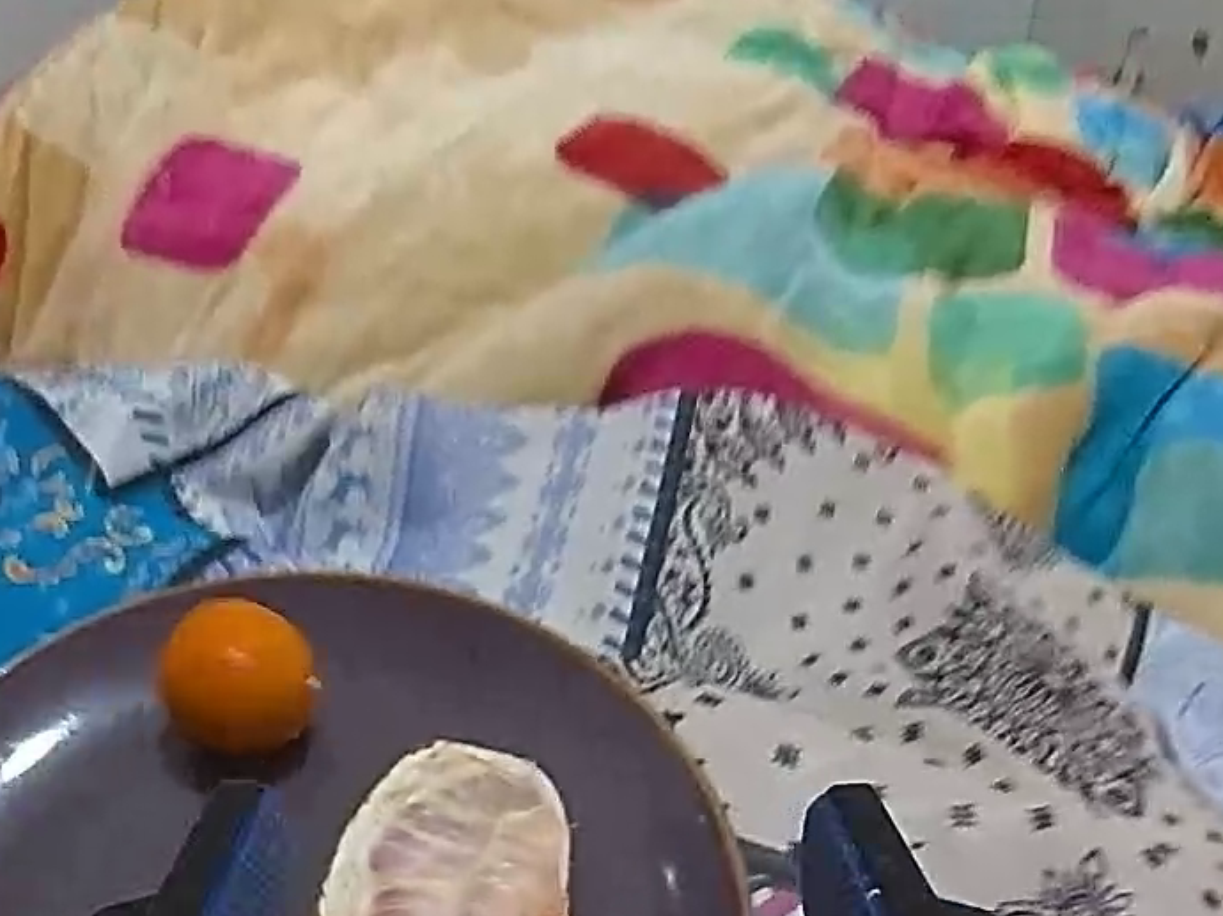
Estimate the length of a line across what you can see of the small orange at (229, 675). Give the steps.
Real span ≈ 3.7 cm
Endpoints: (158, 675), (316, 675)
Apparent span = 316 - 158 = 158 px
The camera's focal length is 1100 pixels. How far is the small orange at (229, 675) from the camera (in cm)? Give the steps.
Distance = focal length · real span / apparent span = 1100 · 3.7 / 158 = 25.8 cm
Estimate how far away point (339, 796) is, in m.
0.25
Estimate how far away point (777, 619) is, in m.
0.36
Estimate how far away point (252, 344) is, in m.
0.50
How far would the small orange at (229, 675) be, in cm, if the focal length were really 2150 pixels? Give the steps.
Distance = focal length · real span / apparent span = 2150 · 3.7 / 158 = 50.3 cm
